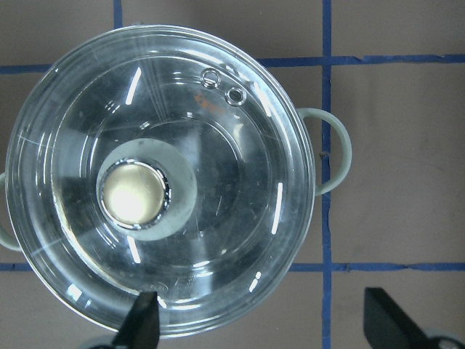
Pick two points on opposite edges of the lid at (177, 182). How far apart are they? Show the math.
Real size: about 24.3 cm
Edges: (8, 156), (312, 203)
Size in pixels = sqrt((312 - 8)^2 + (203 - 156)^2) = 308 px
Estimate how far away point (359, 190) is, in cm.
39.3
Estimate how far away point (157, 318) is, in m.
0.146
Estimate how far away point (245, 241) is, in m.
0.335
